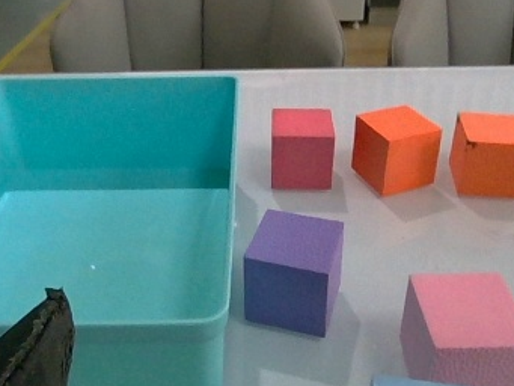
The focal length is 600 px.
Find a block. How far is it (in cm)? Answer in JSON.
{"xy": [293, 257], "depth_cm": 40.2}
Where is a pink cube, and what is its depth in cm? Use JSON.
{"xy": [302, 131], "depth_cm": 56.2}
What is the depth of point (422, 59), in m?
0.99
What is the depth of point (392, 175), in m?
0.56
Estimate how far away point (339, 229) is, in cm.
42.6
